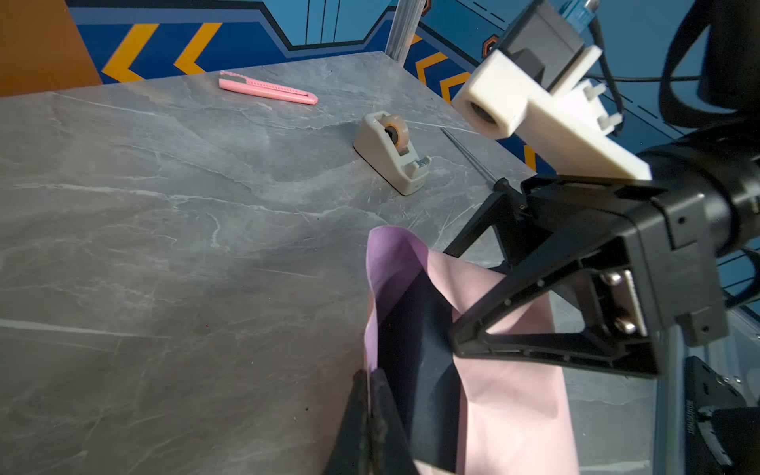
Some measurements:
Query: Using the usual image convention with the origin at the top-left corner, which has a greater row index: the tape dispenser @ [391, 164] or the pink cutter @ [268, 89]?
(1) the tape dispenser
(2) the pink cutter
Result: 1
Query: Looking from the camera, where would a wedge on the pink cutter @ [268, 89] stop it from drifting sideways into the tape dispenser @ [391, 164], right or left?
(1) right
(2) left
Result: 1
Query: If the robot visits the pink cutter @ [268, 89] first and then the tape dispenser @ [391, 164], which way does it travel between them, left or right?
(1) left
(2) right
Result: 2
